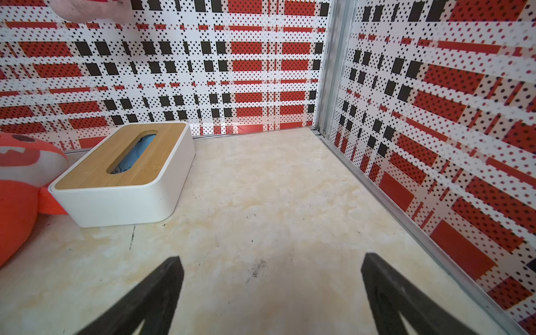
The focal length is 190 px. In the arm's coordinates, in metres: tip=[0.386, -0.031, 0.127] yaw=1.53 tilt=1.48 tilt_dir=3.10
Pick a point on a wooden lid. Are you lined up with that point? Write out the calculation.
Wooden lid: at (124, 174)
Going straight down, the gripper lands: below the picture
Gap right in the picture ≈ -0.189 m
Gap up in the picture ≈ 0.143 m
Picture right, in the arm's axes = (cos(yaw), sin(yaw)) = (cos(1.53), sin(1.53)) = (0.041, 0.999)
Picture up, in the arm's axes = (-sin(yaw), cos(yaw)) = (-0.999, 0.041)
Move = gap right · picture right + gap up · picture up = -0.189 · (0.041, 0.999) + 0.143 · (-0.999, 0.041) = (-0.151, -0.183) m
Goal = tip + move = (0.386, -0.031) + (-0.151, -0.183) = (0.235, -0.214) m
Distance to move = √((-0.151)² + (-0.183)²) = 0.237 m
Lined up (within 0.02 m)? 0.237 ≥ 0.02, so no
